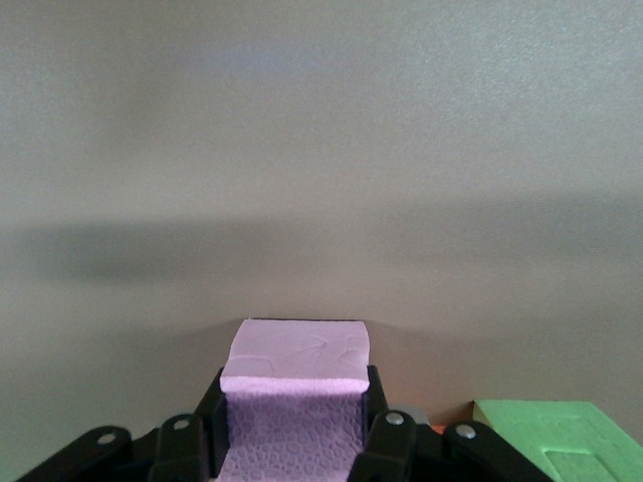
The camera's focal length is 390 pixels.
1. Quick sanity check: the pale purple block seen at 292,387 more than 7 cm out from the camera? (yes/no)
yes
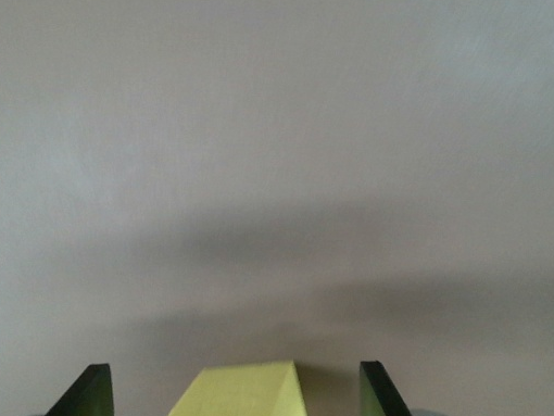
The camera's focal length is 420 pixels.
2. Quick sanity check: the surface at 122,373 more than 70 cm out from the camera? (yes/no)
no
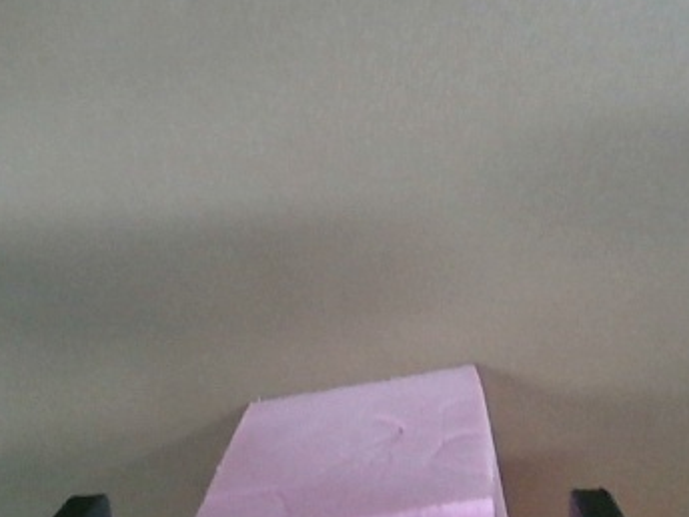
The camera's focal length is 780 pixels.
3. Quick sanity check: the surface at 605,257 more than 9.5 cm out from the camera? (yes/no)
yes
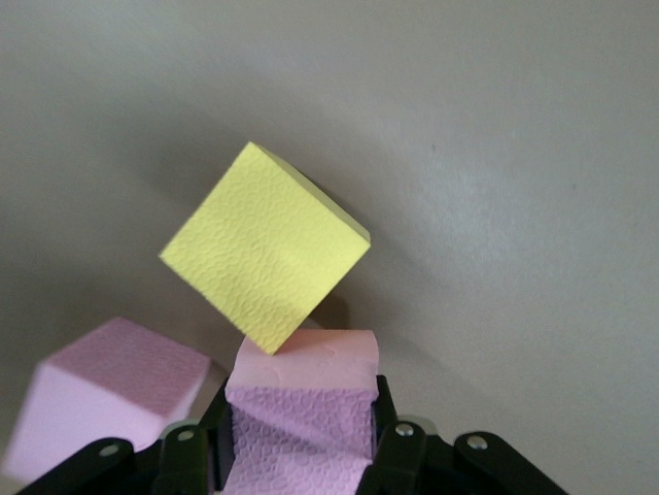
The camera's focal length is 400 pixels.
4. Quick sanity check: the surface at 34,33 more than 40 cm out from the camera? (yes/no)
no
